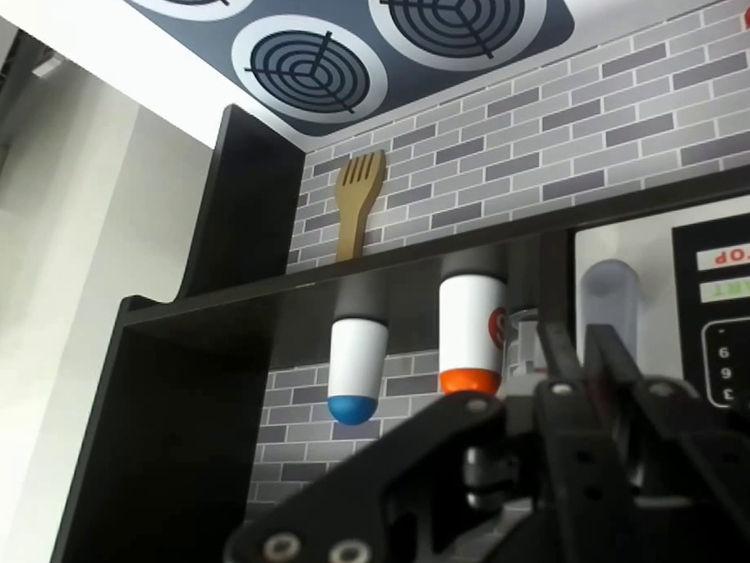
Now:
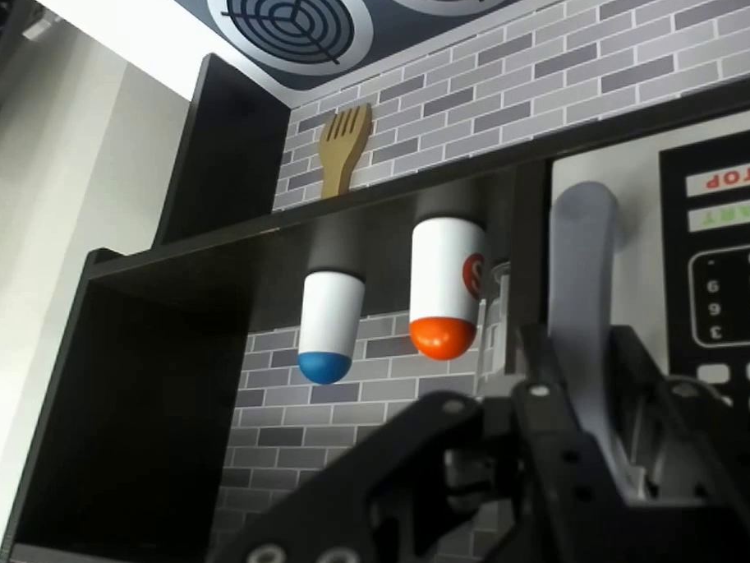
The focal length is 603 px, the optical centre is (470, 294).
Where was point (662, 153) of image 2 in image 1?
[674, 229]
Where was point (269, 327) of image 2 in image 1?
[289, 365]
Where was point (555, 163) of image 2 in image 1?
[577, 233]
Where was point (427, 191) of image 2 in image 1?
[454, 253]
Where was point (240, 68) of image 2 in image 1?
[259, 117]
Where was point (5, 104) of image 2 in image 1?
[15, 140]
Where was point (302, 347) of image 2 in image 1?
[331, 390]
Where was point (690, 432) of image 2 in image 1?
on the gripper
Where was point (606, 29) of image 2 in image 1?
[609, 87]
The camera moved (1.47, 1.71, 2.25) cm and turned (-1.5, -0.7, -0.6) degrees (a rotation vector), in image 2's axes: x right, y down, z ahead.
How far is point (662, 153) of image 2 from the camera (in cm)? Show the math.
Match in image 1: (674, 229)
Lens distortion: small
With the camera's turn undone = (674, 229) rotated by (1.5, 0.7, 0.6) degrees = (684, 215)
Parallax in y = 215 - 153 = 62 px
Pixels from centre = 215 - 294 = -79 px
Depth = (focal length × move down - pixels from centre × move ahead) / parallax = (603 × 1.71 - (-79) × 2.25) / 62 = (1031.13 - (-177.75)) / 62 = 1208.88 / 62 = 19.5 cm
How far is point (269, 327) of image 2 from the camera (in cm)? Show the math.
Match in image 1: (289, 365)
Lens distortion: small
With the camera's turn undone = (289, 365) rotated by (1.5, 0.7, 0.6) degrees = (297, 347)
Parallax in x = 297 - 269 = 28 px
Pixels from centre = 297 - 470 = -173 px
Depth = (focal length × move right - pixels from centre × move ahead) / parallax = (603 × 1.47 - (-173) × 2.25) / 28 = (886.41 - (-389.25)) / 28 = 1275.66 / 28 = 45.6 cm
